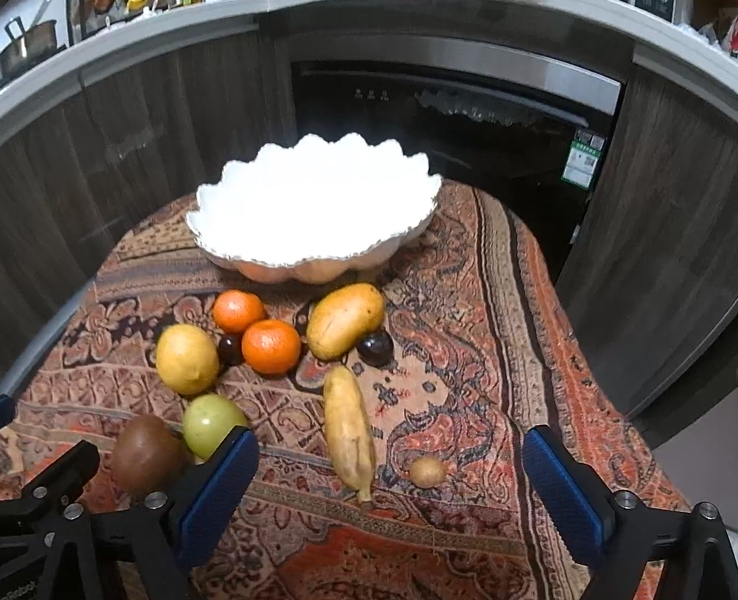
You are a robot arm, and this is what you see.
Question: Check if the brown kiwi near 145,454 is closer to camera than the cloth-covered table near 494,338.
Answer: Yes.

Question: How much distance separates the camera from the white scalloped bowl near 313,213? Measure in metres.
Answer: 0.424 m.

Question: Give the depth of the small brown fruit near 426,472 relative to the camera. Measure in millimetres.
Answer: 190 mm.

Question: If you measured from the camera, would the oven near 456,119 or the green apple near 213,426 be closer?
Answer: The green apple.

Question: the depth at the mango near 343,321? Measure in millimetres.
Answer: 267 mm.

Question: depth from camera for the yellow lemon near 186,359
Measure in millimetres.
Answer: 227 mm.

